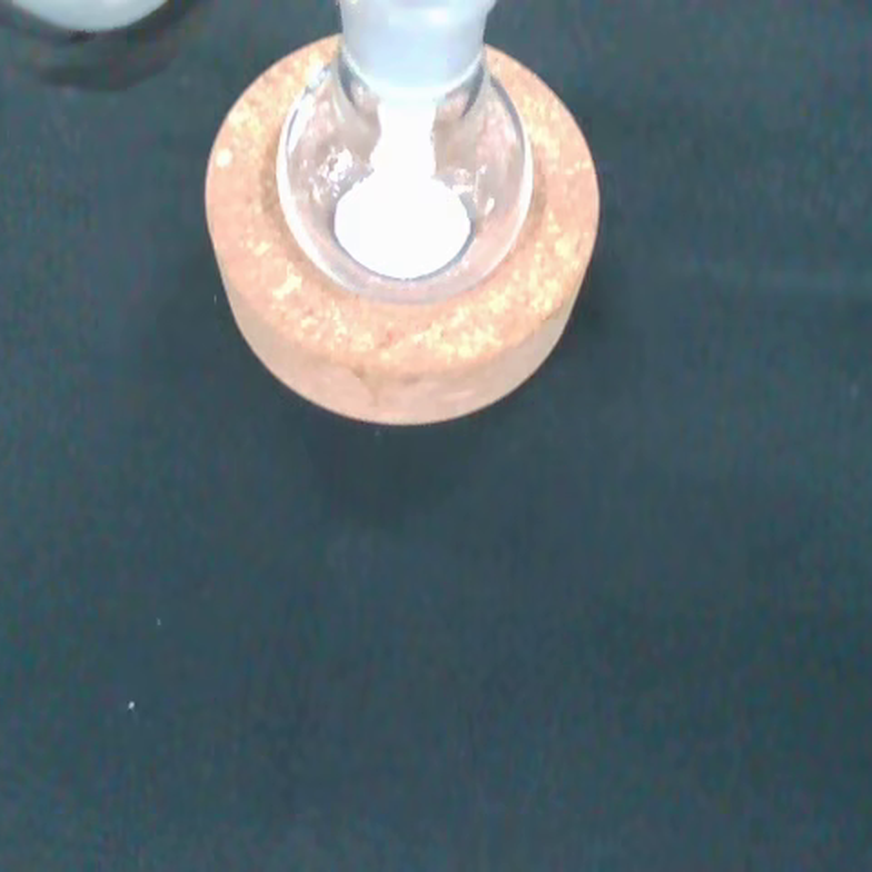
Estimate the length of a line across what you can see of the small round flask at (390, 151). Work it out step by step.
Real span ≈ 4.9 cm
Edges: (278, 151), (529, 151)
Span in pixels = 529 − 278 = 251 px
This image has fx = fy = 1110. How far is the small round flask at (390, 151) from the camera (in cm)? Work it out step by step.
Depth = focal length × real span / span in pixels = 1110 × 4.9 / 251 = 21.7 cm
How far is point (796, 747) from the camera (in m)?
0.217
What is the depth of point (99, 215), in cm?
24.6
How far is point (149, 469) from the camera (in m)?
0.227
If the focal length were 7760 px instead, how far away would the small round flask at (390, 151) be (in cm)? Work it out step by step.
Depth = focal length × real span / span in pixels = 7760 × 4.9 / 251 = 151.5 cm
